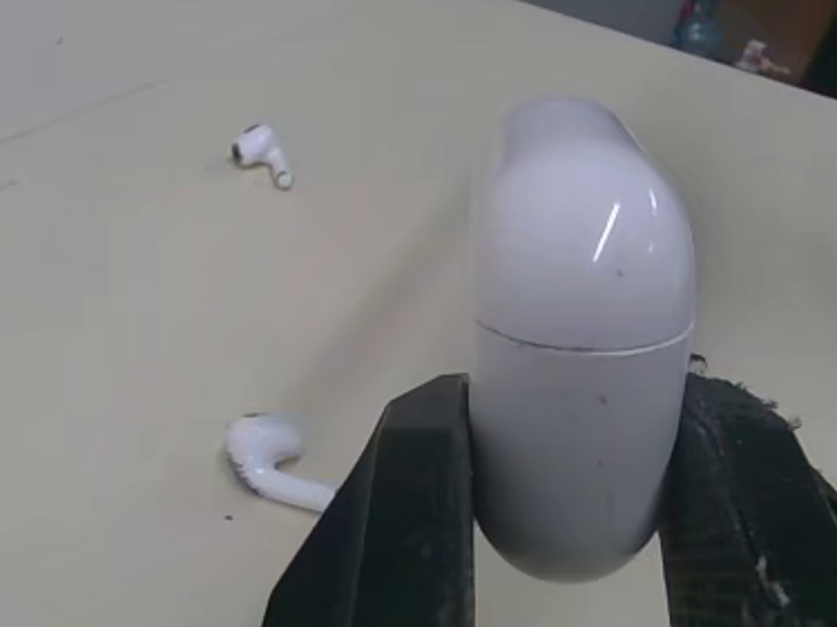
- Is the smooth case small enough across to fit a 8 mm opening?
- Nope
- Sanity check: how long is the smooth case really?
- 45 mm
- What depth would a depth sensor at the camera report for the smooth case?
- 71 mm
